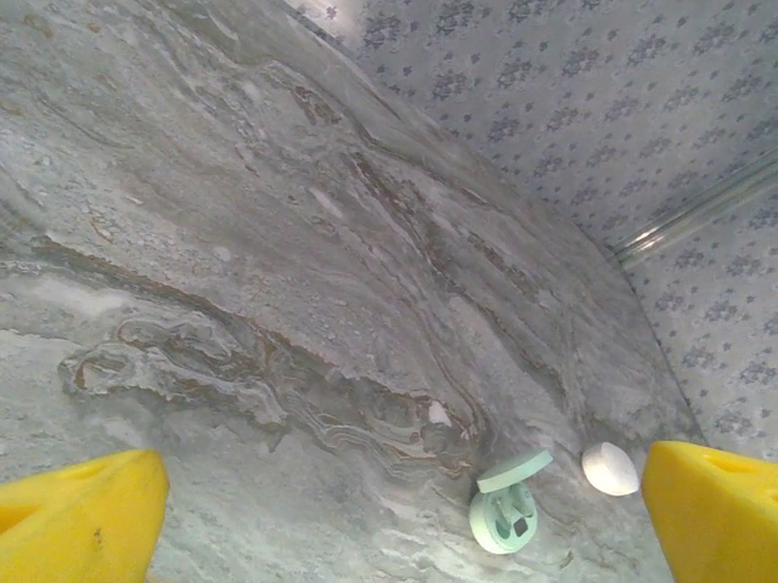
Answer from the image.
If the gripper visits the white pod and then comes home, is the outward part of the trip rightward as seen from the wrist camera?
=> yes
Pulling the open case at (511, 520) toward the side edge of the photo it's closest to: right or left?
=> right
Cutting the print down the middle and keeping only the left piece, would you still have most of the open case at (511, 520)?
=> no
